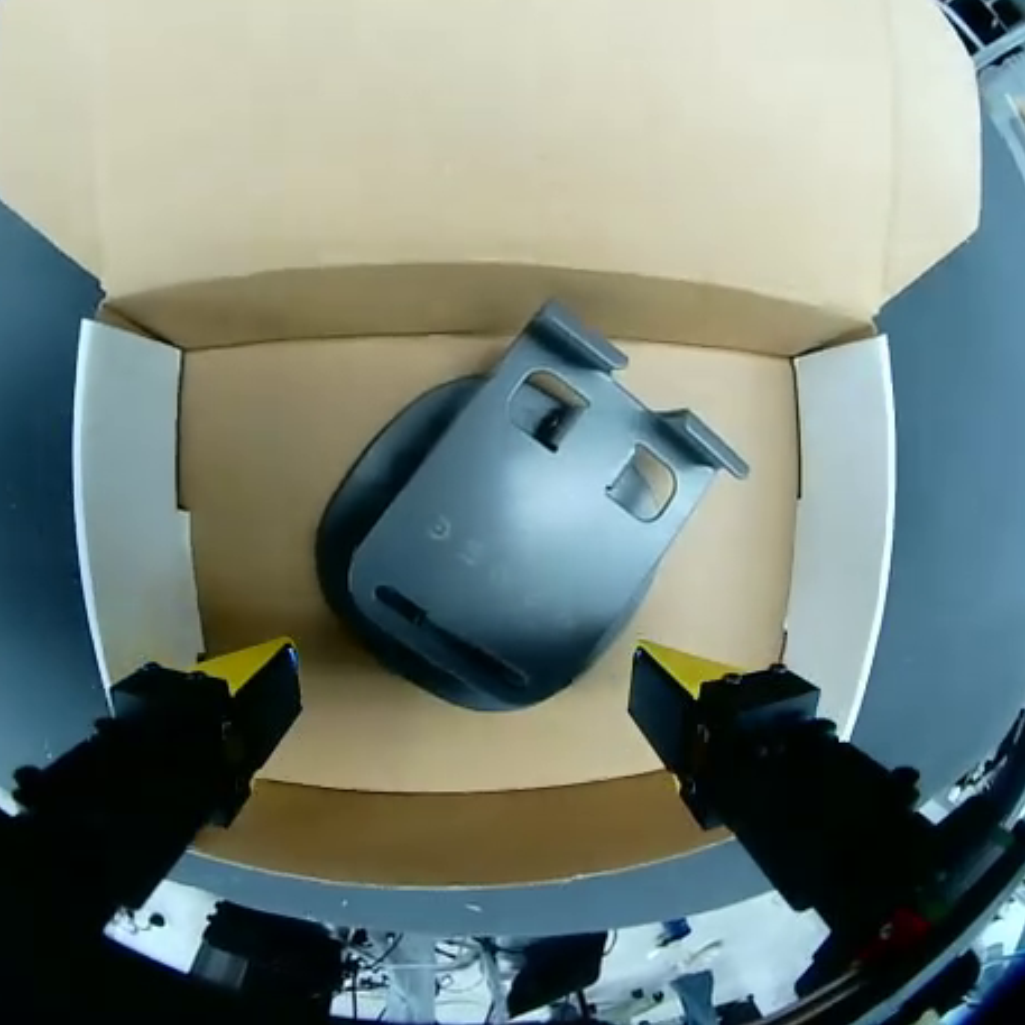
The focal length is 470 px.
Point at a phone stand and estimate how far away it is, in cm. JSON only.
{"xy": [499, 546], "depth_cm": 9.7}
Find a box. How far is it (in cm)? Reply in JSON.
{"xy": [135, 492], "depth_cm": 9.9}
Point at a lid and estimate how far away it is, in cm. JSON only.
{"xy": [490, 133], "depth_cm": 6.4}
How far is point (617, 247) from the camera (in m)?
0.08
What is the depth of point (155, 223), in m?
0.07
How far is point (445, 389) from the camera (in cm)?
11.0
